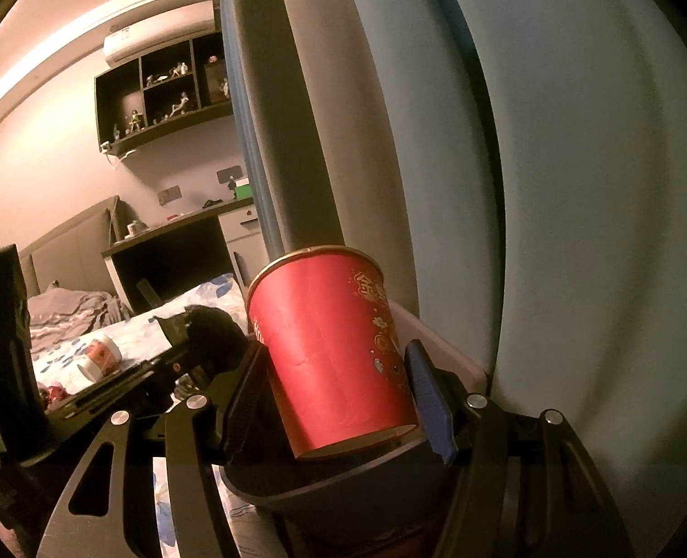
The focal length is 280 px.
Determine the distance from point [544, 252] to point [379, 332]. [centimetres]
They're about 10.6 cm apart.
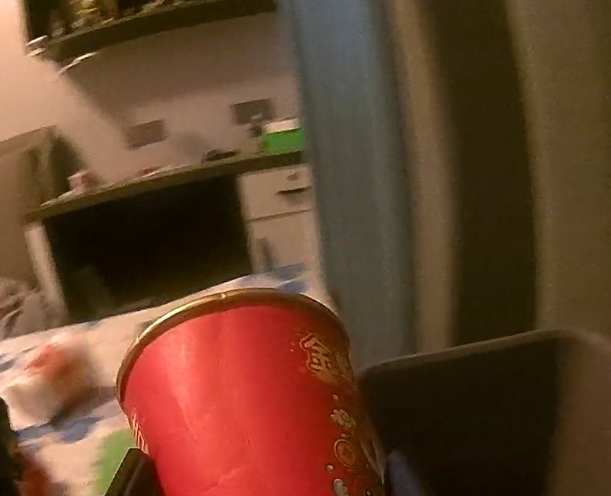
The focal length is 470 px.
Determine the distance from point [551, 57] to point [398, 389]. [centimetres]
They're about 29.9 cm apart.
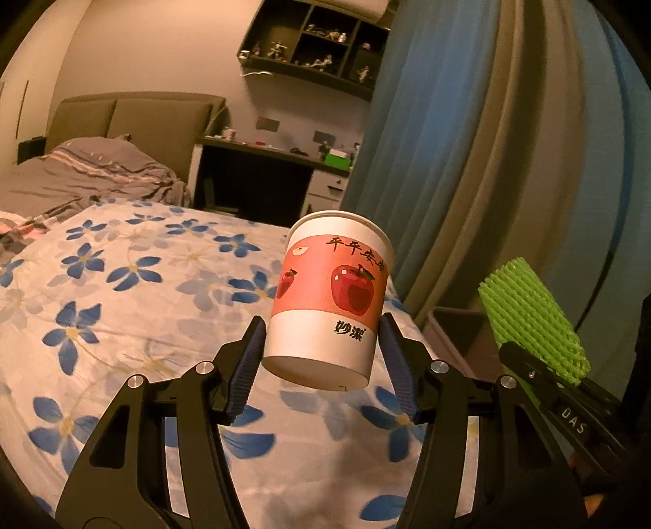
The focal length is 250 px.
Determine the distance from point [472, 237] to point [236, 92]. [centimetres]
They're about 184.7 cm apart.
